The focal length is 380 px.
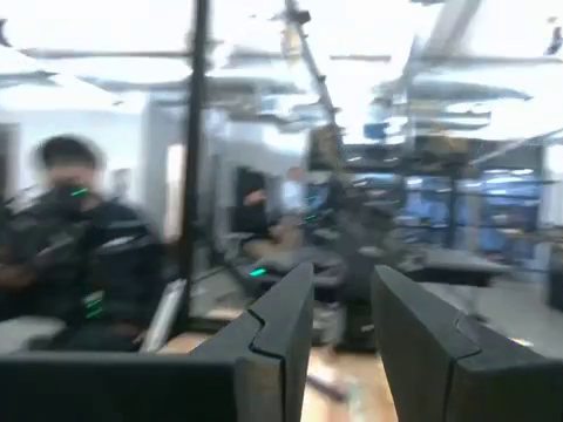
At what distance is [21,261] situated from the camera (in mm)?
798

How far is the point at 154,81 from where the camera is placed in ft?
13.571

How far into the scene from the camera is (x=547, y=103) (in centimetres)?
387.8

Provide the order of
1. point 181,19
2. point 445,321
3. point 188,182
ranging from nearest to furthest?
point 445,321
point 188,182
point 181,19

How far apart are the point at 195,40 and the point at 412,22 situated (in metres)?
3.389

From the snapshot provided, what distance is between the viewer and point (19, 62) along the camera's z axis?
4.043 metres

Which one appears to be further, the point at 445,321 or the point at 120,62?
the point at 120,62

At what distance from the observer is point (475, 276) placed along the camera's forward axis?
41.17 inches

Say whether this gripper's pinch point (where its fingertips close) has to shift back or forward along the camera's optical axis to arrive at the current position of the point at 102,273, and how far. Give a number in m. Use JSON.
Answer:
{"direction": "forward", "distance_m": 0.762}

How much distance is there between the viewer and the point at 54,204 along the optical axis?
842 millimetres

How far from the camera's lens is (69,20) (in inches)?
149.32

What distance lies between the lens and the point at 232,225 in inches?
159.53

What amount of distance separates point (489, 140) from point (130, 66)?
397.9cm

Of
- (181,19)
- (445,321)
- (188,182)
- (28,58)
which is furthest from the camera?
(28,58)

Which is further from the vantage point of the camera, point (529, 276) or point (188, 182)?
point (529, 276)

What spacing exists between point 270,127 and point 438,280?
11.432ft

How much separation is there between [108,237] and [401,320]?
0.902 metres

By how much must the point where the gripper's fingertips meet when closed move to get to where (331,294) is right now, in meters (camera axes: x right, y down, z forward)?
(0.119, 0.212, 0.936)

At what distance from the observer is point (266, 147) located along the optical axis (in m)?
4.312

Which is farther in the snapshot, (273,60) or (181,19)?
(273,60)

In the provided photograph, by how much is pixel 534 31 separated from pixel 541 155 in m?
1.503

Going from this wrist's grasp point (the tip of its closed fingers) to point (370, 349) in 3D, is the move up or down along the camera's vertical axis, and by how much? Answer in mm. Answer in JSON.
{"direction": "down", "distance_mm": 249}

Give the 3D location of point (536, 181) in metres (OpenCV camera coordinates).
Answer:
(3.023, -0.355, 4.255)

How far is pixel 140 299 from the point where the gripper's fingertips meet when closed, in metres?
0.872

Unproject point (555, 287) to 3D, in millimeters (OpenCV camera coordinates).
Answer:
(3162, 887, 4113)

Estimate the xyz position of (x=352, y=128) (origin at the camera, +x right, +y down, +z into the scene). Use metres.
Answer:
(0.813, -0.938, 4.291)

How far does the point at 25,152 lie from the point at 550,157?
18.868ft
